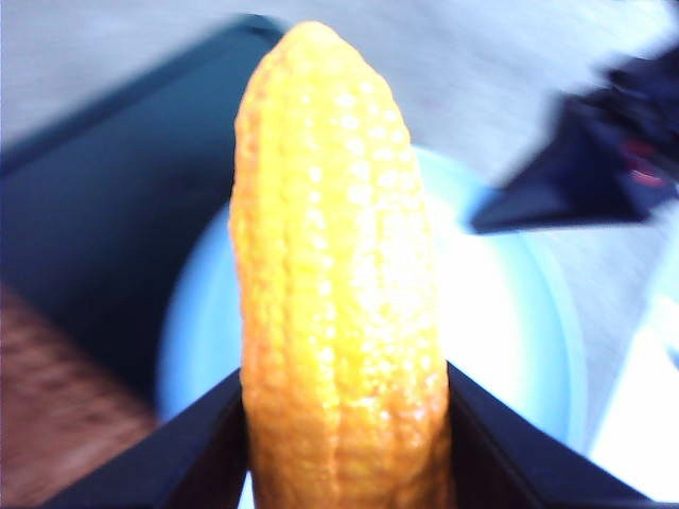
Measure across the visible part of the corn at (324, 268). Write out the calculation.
Physical span ≈ 3.8 cm
Opposite edges: (238, 275), (433, 261)
Span in pixels = √((433 - 238)² + (275 - 261)²) = 196 px
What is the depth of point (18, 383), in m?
0.193
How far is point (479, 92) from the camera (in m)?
0.438
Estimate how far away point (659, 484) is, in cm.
35.2
